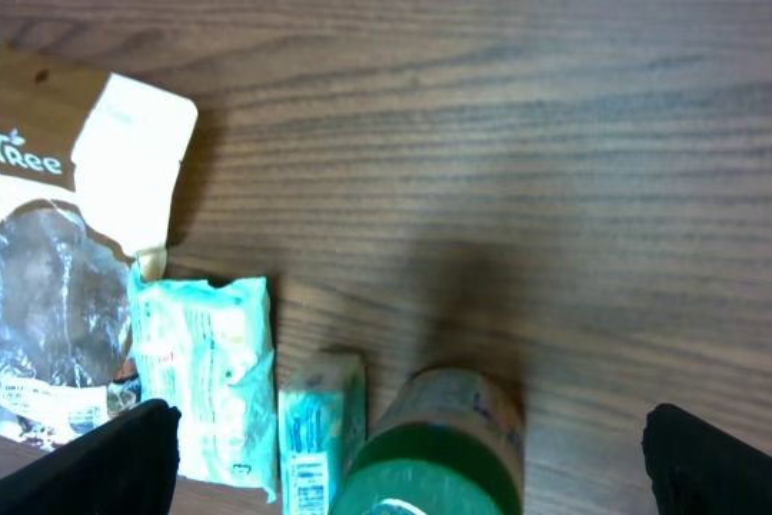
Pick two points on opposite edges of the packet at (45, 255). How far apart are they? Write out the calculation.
True size ≈ 18.4 cm
Edge pixels: (13, 413), (84, 68)
Size in the image = √((84 - 13)² + (413 - 68)²) = 352 px
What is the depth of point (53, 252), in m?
0.229
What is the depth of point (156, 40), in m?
0.242
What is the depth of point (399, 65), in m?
0.215
